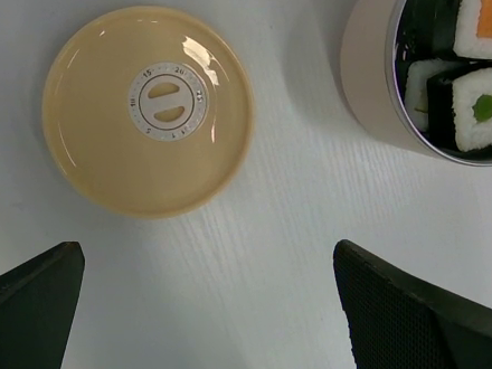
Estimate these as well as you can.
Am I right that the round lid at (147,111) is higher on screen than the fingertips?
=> yes
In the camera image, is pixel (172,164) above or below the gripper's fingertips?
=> above
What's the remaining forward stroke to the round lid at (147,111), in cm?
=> 11.0 centimeters
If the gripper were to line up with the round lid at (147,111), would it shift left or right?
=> left
